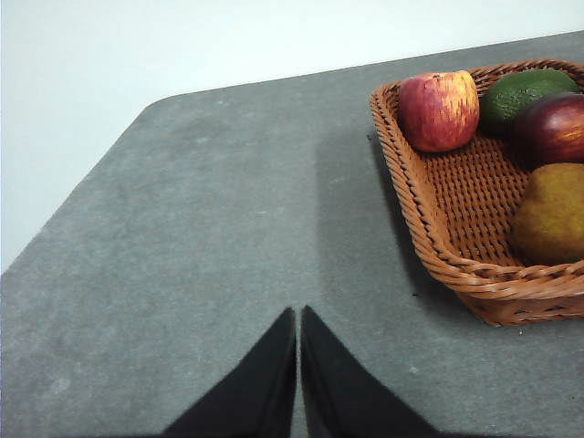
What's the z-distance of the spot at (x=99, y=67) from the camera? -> 69.6 centimeters.
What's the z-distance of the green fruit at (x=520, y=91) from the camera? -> 36.2 centimeters.
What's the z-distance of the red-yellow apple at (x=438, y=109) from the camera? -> 35.3 centimeters.
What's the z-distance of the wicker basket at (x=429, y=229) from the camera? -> 23.0 centimeters.
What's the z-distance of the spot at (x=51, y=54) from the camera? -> 68.4 centimeters.
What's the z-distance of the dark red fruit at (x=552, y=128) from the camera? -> 30.8 centimeters.
